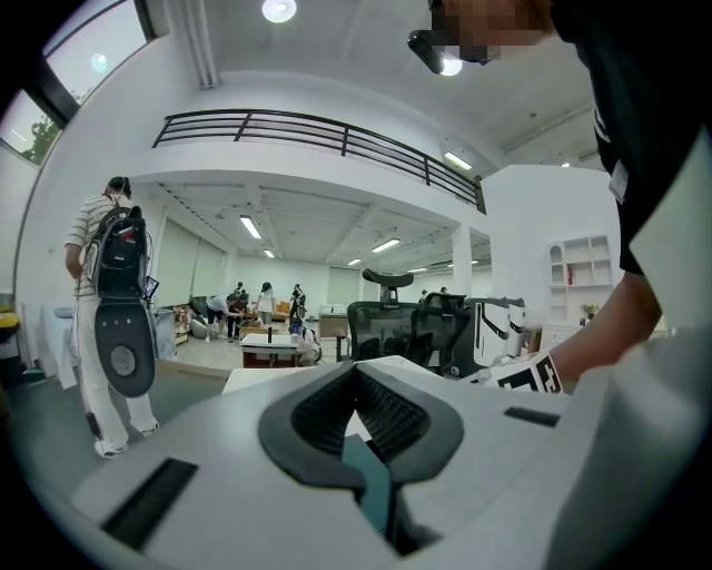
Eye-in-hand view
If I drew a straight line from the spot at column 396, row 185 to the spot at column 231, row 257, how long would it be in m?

4.99 metres.

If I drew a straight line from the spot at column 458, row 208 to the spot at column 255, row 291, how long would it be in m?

5.92 metres.

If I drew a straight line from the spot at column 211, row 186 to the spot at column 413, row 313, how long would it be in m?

3.17 metres.

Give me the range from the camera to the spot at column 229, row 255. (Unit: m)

4.39 metres.

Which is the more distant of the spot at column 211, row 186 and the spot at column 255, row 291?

The spot at column 255, row 291.

